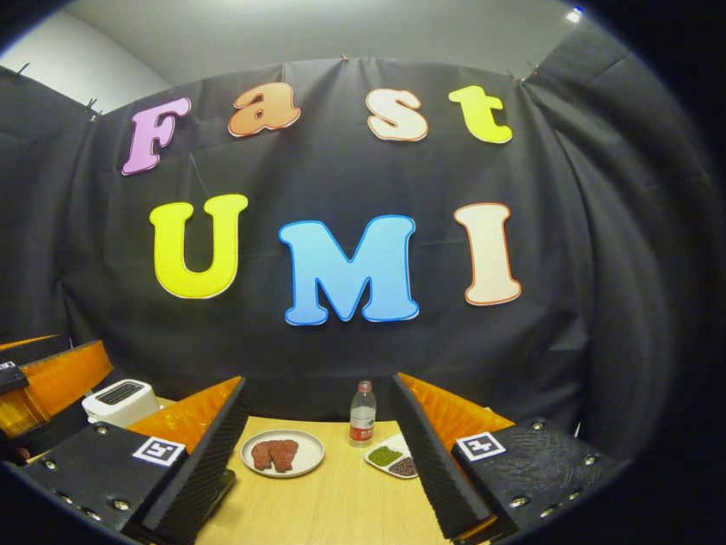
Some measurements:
[request] what depth is the plate at column 282, row 452 at
Reply in plain English.
[reply] That's 50.3 cm.
[request] The spot at column 441, row 345 is how far from the small dish at column 394, row 459? Reply in plain English.
[reply] I get 35.6 cm.
[request] Say the depth of the small dish at column 394, row 459. Reply in plain English.
[reply] 50.0 cm from the camera.
[request] Depth of the spot at column 285, row 165 from the viewer? Reply in plain English.
[reply] Approximately 70.7 cm.
[request] Estimate depth: the spot at column 352, row 200. Reply in plain English.
[reply] 71.5 cm from the camera.
